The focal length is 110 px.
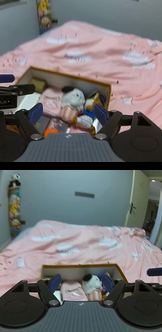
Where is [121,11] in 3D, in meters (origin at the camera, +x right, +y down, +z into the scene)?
(0.650, -1.065, 1.363)

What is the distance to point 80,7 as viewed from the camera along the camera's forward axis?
1511 millimetres

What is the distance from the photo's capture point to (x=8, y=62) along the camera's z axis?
1.715ft

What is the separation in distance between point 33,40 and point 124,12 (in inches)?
56.92

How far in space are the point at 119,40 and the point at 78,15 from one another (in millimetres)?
1333

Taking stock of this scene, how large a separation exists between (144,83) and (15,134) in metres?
0.54

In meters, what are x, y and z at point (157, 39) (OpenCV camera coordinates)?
(1.266, -0.664, 1.387)

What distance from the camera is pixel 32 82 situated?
1.270 feet

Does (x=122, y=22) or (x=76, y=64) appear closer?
(x=76, y=64)

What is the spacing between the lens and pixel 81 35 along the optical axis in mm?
742

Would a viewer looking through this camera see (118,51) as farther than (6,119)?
Yes

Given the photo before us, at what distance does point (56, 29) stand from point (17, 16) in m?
0.96

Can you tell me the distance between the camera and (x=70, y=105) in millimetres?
314

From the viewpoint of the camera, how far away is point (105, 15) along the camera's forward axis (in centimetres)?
149.0

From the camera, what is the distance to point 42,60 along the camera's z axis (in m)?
0.52

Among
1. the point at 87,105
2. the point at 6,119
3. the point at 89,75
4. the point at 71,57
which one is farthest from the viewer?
the point at 71,57

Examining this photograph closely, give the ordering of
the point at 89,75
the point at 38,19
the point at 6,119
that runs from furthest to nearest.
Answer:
1. the point at 38,19
2. the point at 89,75
3. the point at 6,119

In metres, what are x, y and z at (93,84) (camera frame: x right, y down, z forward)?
(0.038, 0.012, 0.329)

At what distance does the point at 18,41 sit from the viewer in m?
1.46

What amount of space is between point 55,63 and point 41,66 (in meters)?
0.08

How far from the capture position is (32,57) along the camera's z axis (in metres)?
0.52

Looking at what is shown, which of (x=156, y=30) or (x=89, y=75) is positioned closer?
(x=89, y=75)

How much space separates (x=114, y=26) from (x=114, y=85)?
1.48 m
